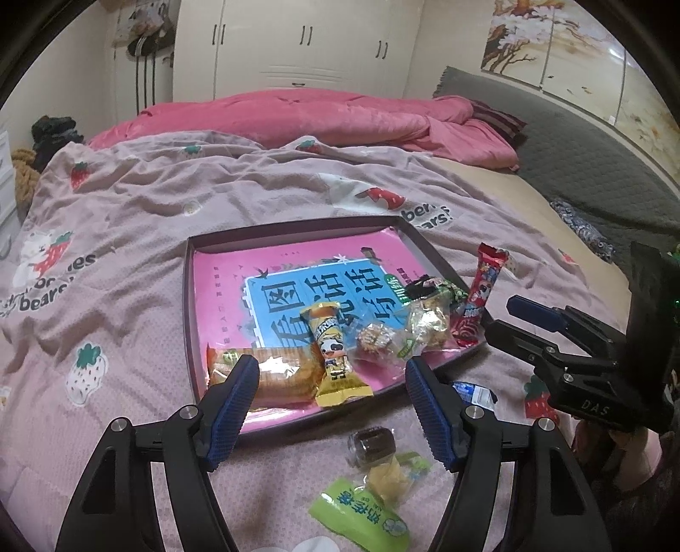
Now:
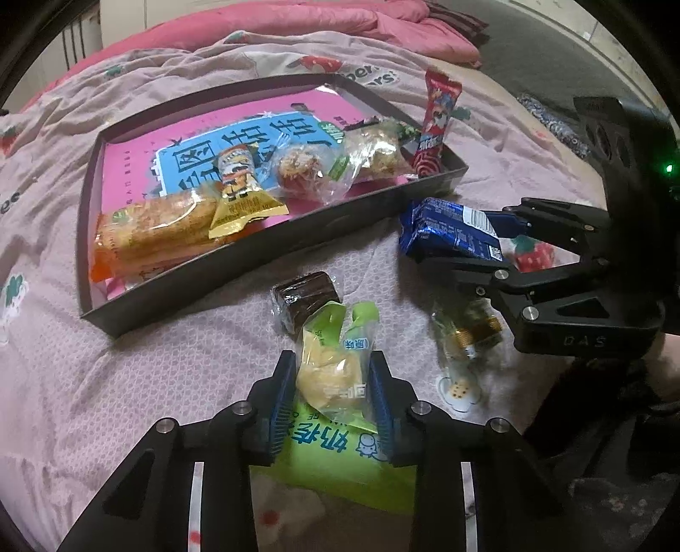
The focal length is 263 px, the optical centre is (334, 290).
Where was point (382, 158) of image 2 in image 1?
[436, 334]
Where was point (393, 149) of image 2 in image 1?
[445, 326]
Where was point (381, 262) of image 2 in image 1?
hidden
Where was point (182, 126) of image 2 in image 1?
[266, 254]
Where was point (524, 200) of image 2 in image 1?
moved
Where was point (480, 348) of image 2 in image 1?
hidden
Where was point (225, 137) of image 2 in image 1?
[307, 282]
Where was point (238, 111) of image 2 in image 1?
[316, 249]
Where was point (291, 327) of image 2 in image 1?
[362, 463]
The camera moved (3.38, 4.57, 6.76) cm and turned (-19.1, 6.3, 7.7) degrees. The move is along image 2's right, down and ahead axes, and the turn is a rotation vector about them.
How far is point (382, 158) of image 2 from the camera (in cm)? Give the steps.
Same point in image 1: (436, 334)
Lens distortion: too large to triangulate
Depth by eye ≈ 16.8 cm
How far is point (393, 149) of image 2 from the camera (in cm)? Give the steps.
Same point in image 1: (445, 326)
Lens distortion: too large to triangulate
Depth by eye ≈ 16.8 cm
